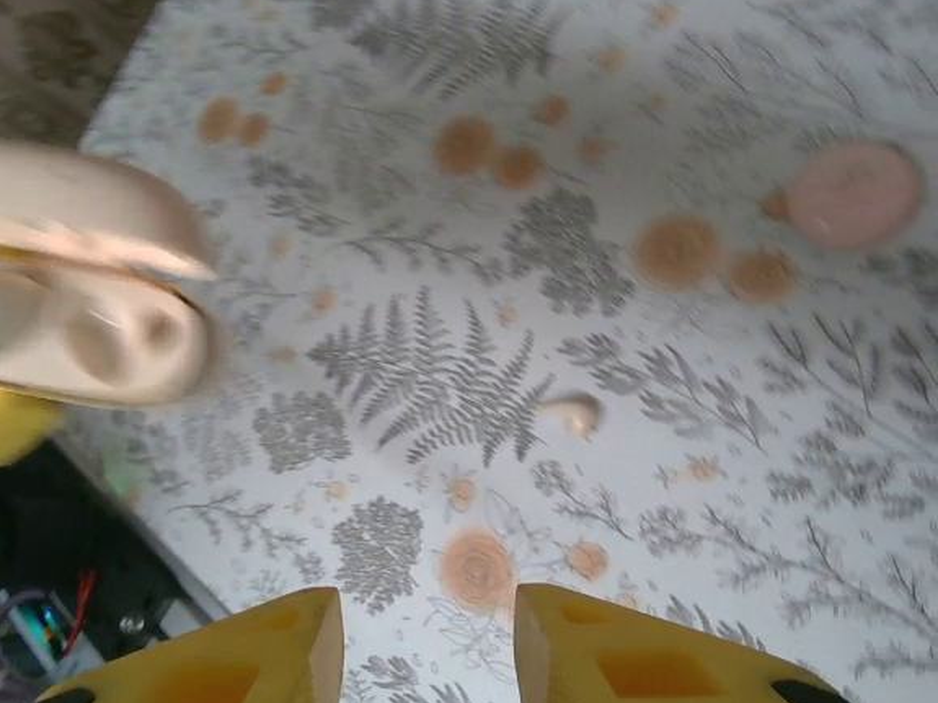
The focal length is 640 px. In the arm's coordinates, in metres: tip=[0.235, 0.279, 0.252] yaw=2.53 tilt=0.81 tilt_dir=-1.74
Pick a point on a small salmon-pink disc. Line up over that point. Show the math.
Small salmon-pink disc: at (857, 193)
Going straight down, the gripper lands at: (632, 569)
Offset right in the image ≈ 0.121 m
Offset up in the image ≈ 0.169 m
Image right, in the arm's axes = (cos(yaw), sin(yaw)) = (cos(2.53), sin(2.53)) = (-0.819, 0.574)
Image up, in the arm's axes = (-sin(yaw), cos(yaw)) = (-0.574, -0.819)
Move = offset right × image right + offset up × image up = 0.121 × (-0.819, 0.574) + 0.169 × (-0.574, -0.819) = (-0.196, -0.069) m
Goal = tip + move = (0.235, 0.279) + (-0.196, -0.069) = (0.039, 0.210) m
Distance to move = √((-0.196)² + (-0.069)²) = 0.208 m
Already lined up (within 0.02 m)? 0.208 ≥ 0.02, so no
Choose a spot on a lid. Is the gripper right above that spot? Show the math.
Lid: at (12, 193)
Going straight down, the gripper lands at: (632, 569)
Offset right in the image ≈ -0.049 m
Offset up in the image ≈ 0.061 m
Image right, in the arm's axes = (cos(yaw), sin(yaw)) = (cos(2.53), sin(2.53)) = (-0.819, 0.574)
Image up, in the arm's axes = (-sin(yaw), cos(yaw)) = (-0.574, -0.819)
Move = offset right × image right + offset up × image up = -0.049 × (-0.819, 0.574) + 0.061 × (-0.574, -0.819) = (0.005, -0.078) m
Goal = tip + move = (0.235, 0.279) + (0.005, -0.078) = (0.240, 0.201) m
Distance to move = √(0.005² + (-0.078)²) = 0.078 m
Lined up (within 0.02 m)? 0.078 ≥ 0.02, so no
